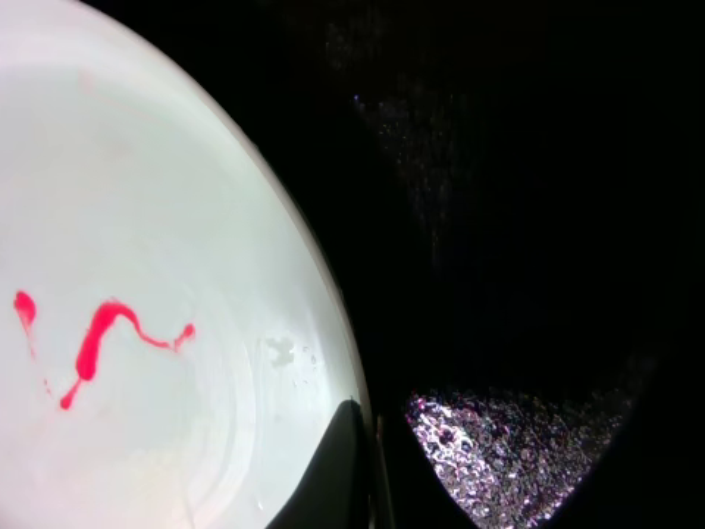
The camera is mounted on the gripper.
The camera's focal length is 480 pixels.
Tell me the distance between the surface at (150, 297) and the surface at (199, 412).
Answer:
3.0cm
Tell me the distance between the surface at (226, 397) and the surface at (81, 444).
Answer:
5.0cm
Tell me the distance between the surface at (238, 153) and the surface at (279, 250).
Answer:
2.1cm
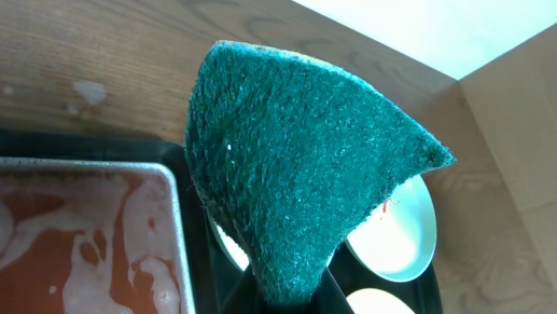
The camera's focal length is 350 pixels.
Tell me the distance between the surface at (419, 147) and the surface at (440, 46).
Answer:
88.0cm
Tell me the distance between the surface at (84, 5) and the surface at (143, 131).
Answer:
14.4cm
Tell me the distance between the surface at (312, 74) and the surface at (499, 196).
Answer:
93.2cm
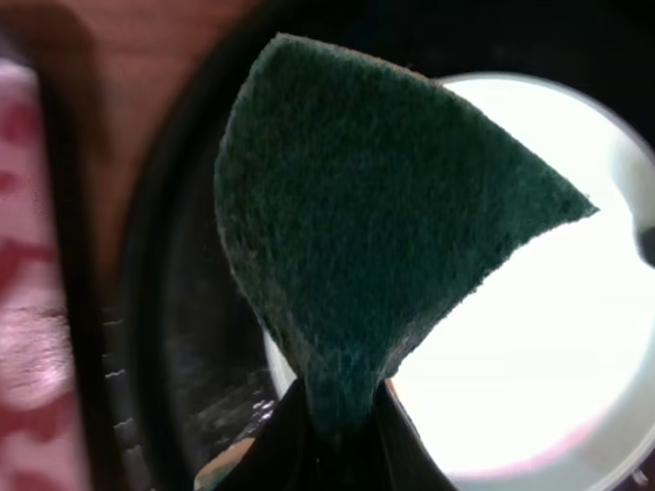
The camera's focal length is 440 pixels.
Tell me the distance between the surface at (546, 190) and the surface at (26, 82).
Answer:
19.9cm
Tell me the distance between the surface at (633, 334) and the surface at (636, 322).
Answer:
0.6cm
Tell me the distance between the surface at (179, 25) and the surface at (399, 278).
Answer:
16.5cm
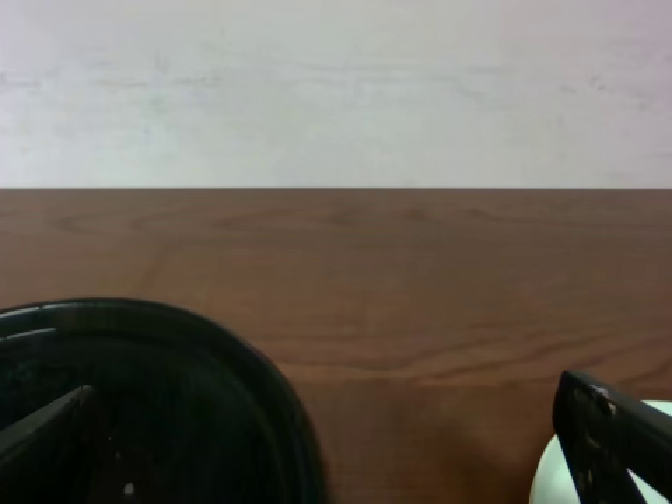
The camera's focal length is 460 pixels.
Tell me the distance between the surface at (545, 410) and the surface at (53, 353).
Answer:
35.1cm
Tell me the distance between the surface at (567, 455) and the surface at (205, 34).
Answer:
55.5cm
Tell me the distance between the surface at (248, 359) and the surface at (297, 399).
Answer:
4.6cm
